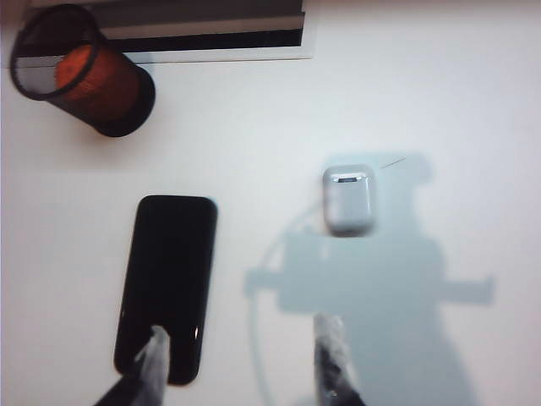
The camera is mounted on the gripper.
point (17, 240) vs point (478, 305), which is further away
Answer:
Looks like point (17, 240).
Please report the distance between the lens and point (90, 165). A rough figure will do.
Answer:
Somewhere near 417 mm.
Give me the range from the camera to point (263, 55). A rough figure will do.
Answer:
It's about 392 mm away.
